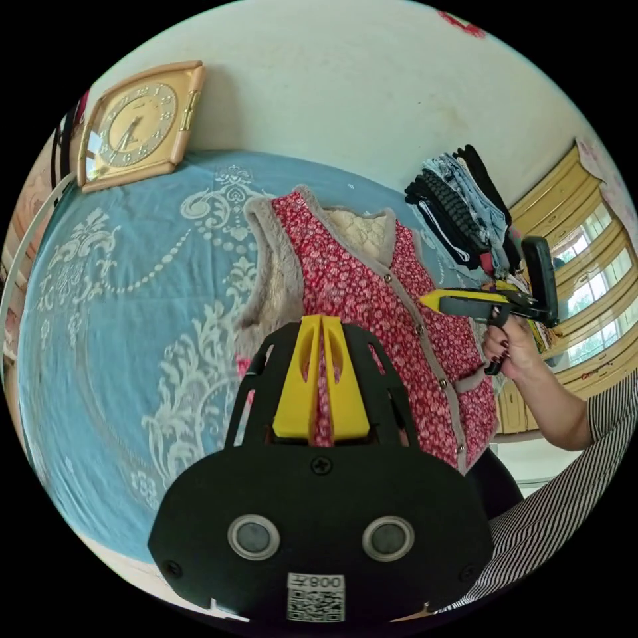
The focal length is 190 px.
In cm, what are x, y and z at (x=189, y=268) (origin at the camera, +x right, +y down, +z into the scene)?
(-23.7, -10.1, 27.3)

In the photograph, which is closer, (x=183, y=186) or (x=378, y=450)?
(x=378, y=450)

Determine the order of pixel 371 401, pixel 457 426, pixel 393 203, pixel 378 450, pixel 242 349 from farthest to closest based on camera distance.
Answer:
1. pixel 393 203
2. pixel 457 426
3. pixel 242 349
4. pixel 371 401
5. pixel 378 450

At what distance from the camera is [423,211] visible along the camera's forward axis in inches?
28.36

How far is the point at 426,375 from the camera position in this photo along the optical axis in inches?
12.92

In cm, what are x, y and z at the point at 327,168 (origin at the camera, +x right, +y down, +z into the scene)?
(1.7, -62.8, 59.4)

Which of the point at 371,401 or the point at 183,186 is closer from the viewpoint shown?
the point at 371,401

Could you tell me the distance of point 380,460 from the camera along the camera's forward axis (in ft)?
0.156

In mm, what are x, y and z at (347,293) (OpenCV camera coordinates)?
(44, -58, 339)

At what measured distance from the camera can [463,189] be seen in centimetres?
50.9

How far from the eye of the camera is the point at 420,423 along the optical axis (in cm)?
28.0

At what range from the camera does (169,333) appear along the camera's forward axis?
0.226 metres

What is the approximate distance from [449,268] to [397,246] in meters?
0.392

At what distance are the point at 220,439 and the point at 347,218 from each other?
1.774 feet

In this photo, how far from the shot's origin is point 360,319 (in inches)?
12.96

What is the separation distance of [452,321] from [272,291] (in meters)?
0.479

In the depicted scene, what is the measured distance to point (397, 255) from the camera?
46.5cm

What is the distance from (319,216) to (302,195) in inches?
2.65

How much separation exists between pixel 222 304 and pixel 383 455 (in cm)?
30.1

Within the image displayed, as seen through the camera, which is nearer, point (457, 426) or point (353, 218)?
point (457, 426)

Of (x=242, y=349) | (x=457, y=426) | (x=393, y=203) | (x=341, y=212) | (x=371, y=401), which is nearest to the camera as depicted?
(x=371, y=401)

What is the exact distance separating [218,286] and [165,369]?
0.519ft

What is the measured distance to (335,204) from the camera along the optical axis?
502 mm
